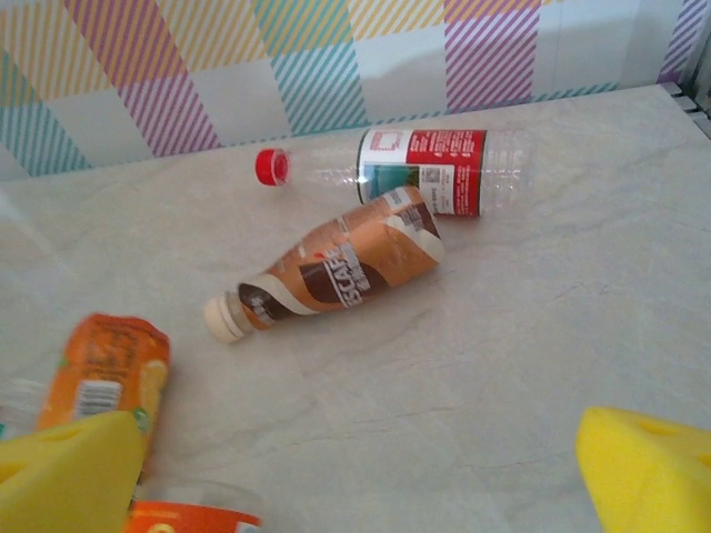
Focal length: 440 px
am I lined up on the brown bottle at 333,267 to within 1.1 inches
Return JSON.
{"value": false}

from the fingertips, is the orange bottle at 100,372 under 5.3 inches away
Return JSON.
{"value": false}

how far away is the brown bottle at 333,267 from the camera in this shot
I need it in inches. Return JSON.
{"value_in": 10.5}

